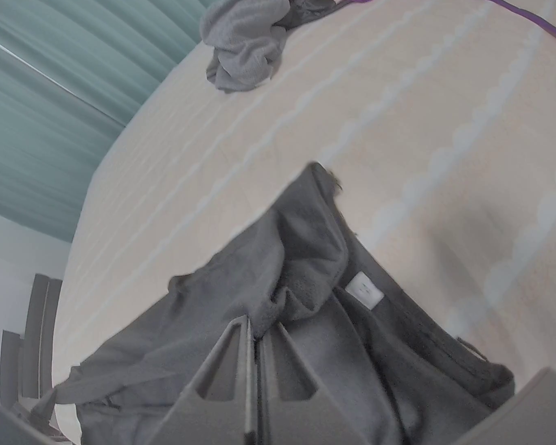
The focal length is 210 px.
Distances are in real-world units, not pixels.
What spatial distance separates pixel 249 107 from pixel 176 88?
55.3 centimetres

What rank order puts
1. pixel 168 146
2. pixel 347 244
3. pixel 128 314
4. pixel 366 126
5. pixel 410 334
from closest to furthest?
1. pixel 410 334
2. pixel 347 244
3. pixel 366 126
4. pixel 128 314
5. pixel 168 146

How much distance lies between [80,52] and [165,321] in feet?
5.519

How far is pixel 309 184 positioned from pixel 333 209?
0.025 metres

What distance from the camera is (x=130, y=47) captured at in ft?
2.813

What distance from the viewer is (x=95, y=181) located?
3.092 feet

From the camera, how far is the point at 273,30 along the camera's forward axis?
28.8 cm

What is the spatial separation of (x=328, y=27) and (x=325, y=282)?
0.366 metres

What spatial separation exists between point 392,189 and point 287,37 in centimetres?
35.7

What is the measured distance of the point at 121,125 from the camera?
1202mm

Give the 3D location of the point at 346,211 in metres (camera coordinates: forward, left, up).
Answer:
(0.151, -0.050, 0.008)

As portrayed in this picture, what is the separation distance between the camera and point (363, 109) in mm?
172

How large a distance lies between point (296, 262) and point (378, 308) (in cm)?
5.6

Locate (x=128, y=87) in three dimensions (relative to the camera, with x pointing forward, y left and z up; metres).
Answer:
(1.033, 0.983, 0.908)

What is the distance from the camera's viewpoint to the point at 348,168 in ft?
0.531

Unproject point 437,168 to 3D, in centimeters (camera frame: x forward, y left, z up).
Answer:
(12.5, -11.0, 3.5)

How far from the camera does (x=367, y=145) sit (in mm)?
159

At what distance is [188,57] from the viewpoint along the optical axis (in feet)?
2.621

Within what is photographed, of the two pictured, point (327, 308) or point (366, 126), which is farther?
point (366, 126)

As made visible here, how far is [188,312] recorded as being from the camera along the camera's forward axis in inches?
6.93

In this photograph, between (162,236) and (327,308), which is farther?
(162,236)

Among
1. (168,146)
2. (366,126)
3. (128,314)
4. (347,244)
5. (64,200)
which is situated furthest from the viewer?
(64,200)

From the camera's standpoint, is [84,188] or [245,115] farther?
[84,188]
